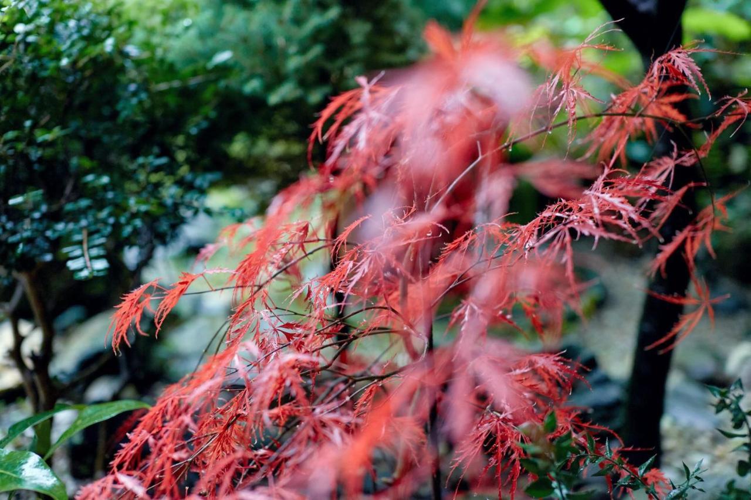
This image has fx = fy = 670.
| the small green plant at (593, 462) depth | 69.2 centimeters |
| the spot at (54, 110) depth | 96.6 centimeters |
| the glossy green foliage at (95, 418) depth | 83.1 centimeters |
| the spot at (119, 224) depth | 96.8 centimeters |
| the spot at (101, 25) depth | 98.5 centimeters |
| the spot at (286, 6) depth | 119.1 centimeters |
